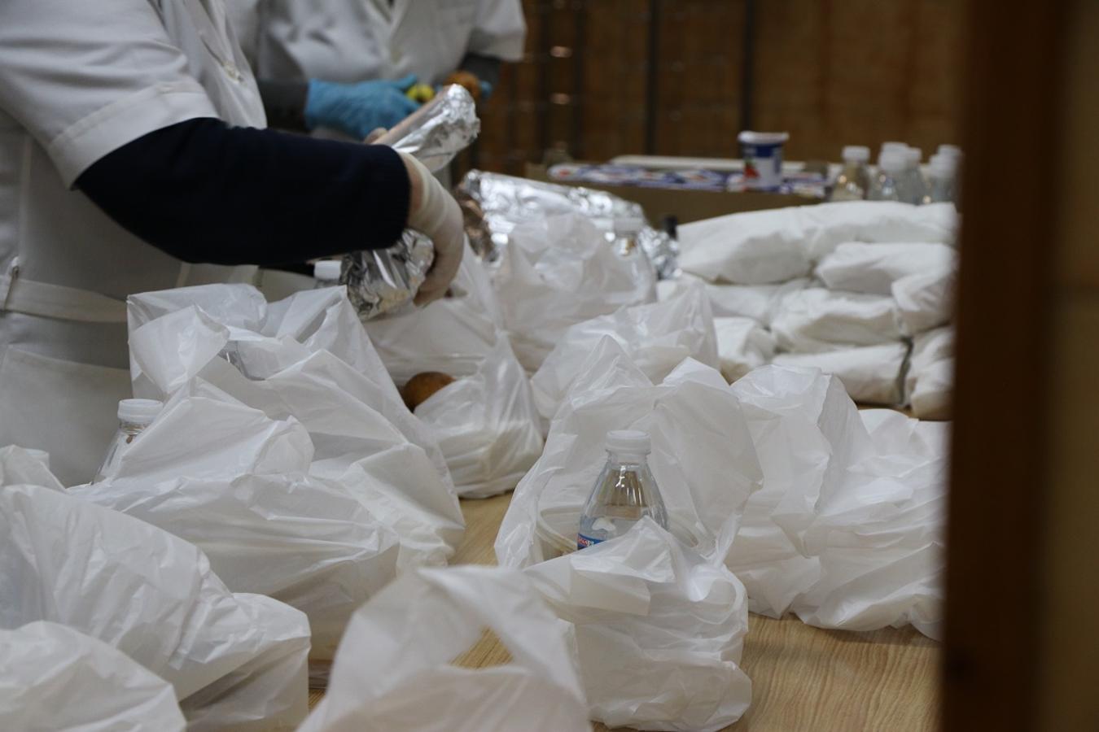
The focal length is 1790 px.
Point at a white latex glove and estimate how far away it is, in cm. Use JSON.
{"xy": [436, 228], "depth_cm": 160.5}
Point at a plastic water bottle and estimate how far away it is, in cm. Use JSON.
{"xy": [622, 490], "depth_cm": 126.7}
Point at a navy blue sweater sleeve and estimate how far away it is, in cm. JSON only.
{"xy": [251, 194], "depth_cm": 150.2}
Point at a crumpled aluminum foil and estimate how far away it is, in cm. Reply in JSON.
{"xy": [412, 249], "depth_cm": 160.9}
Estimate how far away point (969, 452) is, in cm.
82.7
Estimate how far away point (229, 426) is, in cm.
126.0
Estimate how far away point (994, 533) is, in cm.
82.7
